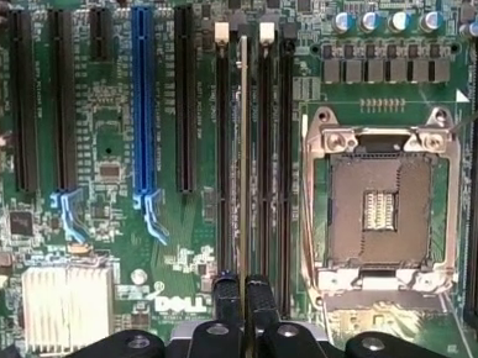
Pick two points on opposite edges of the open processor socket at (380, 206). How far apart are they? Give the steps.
Actual span ≈ 8.1 cm
Edges: (380, 291), (381, 127)
Span in pixels = √((381 - 380)² + (291 - 127)²) = 164 px
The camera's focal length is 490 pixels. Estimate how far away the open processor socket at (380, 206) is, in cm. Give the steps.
Distance = focal length × actual span / span in pixels = 490 × 8.1 / 164 = 24.2 cm
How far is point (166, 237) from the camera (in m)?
0.249
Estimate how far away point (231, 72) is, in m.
0.237
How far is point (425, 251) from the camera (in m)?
0.240
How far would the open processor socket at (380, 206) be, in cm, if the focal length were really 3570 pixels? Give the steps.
Distance = focal length × actual span / span in pixels = 3570 × 8.1 / 164 = 176.3 cm
